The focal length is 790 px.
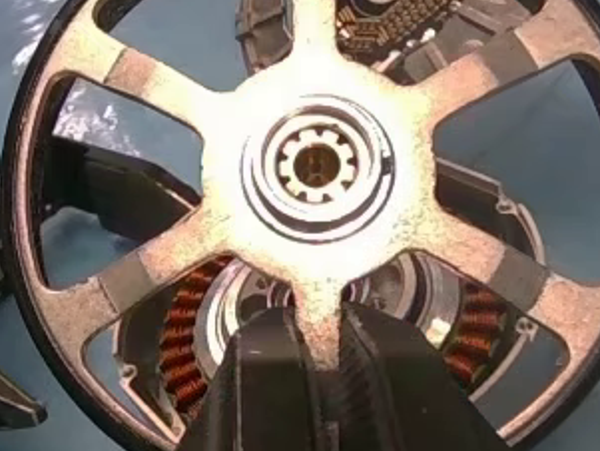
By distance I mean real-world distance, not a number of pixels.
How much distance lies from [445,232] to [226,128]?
0.031 m

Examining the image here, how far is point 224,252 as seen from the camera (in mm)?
102

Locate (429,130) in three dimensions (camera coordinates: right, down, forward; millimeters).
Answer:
(16, -12, 104)

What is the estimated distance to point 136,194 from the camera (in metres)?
0.234

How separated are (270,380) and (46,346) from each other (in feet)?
0.129

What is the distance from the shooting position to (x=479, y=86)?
0.343 feet

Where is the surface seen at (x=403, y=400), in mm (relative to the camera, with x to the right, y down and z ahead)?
(10, 16, 75)

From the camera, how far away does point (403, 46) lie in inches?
6.84

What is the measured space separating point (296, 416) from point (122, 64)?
55 millimetres

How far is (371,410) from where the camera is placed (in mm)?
75

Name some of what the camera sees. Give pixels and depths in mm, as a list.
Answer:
- spoked rotor [333,166]: 102 mm

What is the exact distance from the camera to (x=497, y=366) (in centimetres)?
11.4

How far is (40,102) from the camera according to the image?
0.103 meters

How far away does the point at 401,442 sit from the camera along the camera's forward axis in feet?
0.227

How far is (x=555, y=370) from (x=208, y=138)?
56mm
